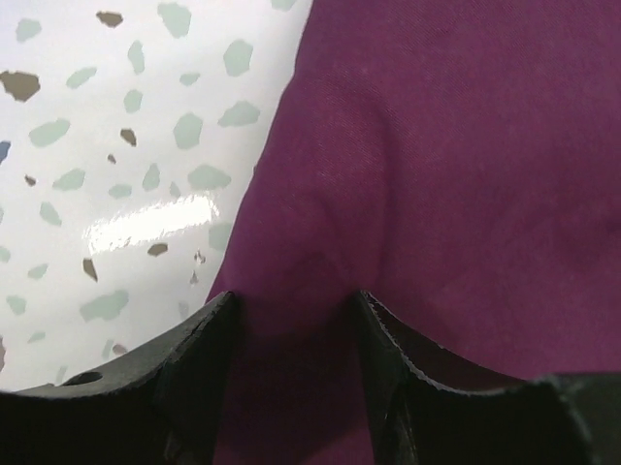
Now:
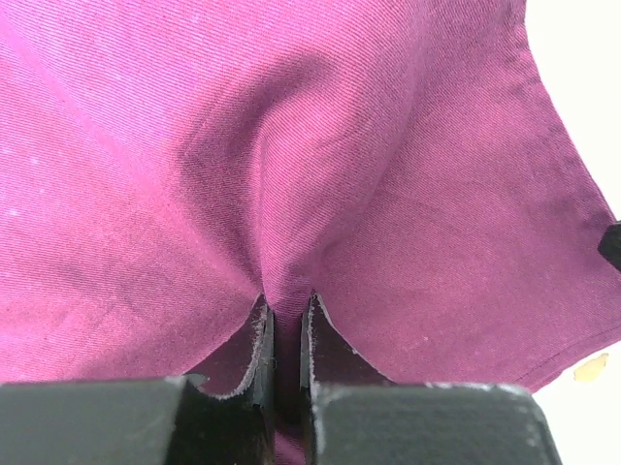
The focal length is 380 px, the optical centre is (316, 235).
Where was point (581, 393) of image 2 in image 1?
out of view
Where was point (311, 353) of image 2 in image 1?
on the gripper
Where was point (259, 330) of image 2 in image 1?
on the gripper
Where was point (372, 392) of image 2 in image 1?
on the gripper
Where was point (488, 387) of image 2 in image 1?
on the gripper
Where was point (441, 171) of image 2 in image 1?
out of view
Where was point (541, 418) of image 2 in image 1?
on the gripper
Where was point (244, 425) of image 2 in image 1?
on the gripper
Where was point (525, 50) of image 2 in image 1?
out of view
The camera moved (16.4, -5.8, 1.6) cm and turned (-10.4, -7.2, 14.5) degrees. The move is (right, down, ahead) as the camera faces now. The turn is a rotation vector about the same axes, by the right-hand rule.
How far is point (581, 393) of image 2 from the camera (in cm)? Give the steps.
Match in image 1: out of view, so can't triangulate
Depth ≈ 17.2 cm
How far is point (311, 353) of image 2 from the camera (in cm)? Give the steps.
Match in image 1: it moves with the camera, so can't triangulate
Depth ≈ 8.8 cm
